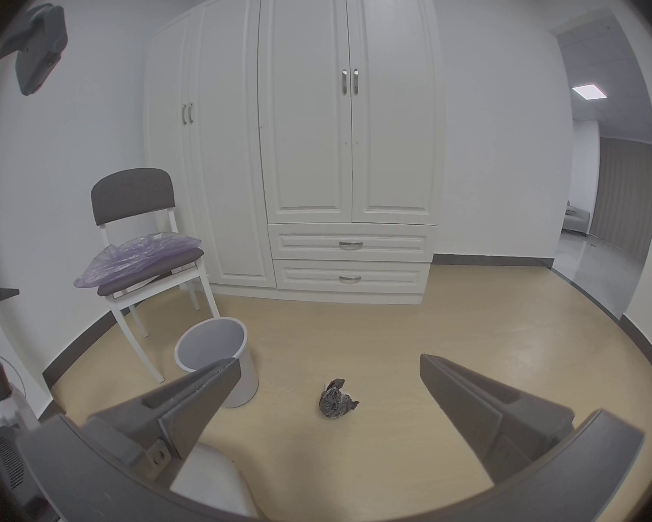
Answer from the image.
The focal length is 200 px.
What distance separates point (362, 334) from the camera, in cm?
The z-distance from the camera to point (362, 334) is 83.5 cm.
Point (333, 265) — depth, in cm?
The camera sees point (333, 265) at a depth of 96.0 cm.
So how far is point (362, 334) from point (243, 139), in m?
The segment joining point (362, 334) and point (243, 139) has a length of 1.031 m.
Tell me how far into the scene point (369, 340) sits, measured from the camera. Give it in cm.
The range from the camera to point (369, 340) is 80.5 cm.
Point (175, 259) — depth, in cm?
The depth of point (175, 259) is 56.4 cm.
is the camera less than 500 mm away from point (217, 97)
No.
